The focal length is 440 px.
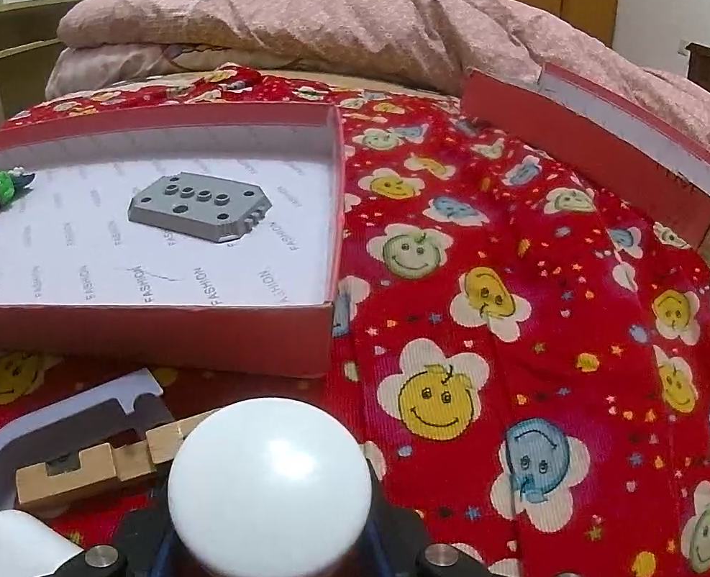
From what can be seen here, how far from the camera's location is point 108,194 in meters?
0.214

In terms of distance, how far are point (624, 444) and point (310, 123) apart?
0.734ft

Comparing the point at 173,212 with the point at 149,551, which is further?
the point at 173,212

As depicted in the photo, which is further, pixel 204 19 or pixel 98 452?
pixel 204 19

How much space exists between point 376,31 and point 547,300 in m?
0.628

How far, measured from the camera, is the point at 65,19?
62.8 centimetres

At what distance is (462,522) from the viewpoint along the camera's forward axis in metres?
0.113

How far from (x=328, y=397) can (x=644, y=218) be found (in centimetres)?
29.6

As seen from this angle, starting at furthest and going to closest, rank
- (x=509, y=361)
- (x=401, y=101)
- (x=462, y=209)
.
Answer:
1. (x=401, y=101)
2. (x=462, y=209)
3. (x=509, y=361)

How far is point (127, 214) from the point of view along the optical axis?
0.644ft

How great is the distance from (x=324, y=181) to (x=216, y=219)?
7.2cm

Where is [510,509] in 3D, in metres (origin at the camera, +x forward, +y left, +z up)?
(0.116, -0.050, -0.063)

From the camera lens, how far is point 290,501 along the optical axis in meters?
0.075

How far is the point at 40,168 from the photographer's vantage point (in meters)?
0.240

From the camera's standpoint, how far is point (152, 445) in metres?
0.107

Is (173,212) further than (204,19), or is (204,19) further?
(204,19)

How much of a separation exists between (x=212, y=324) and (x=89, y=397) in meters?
0.044

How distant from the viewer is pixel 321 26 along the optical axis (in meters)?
0.638

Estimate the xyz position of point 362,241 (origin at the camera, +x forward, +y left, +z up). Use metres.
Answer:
(0.199, -0.004, 0.021)

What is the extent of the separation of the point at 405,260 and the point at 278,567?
0.473ft

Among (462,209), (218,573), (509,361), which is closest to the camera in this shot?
(218,573)

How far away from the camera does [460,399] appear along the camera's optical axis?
0.144 m

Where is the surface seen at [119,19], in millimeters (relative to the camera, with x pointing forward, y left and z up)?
(621, 392, 517)
